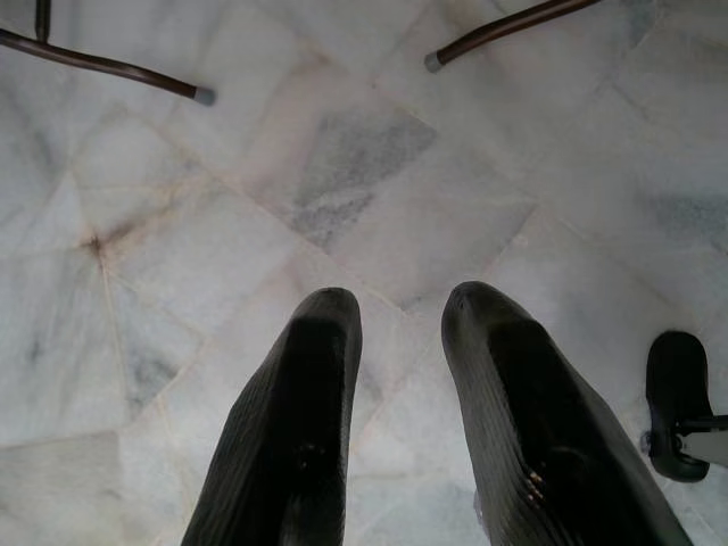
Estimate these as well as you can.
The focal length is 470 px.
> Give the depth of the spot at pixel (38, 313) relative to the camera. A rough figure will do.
About 81 centimetres.
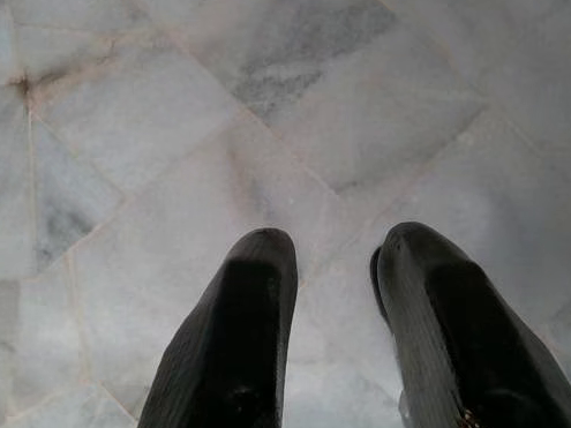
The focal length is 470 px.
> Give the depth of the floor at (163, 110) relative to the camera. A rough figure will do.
About 73 centimetres.
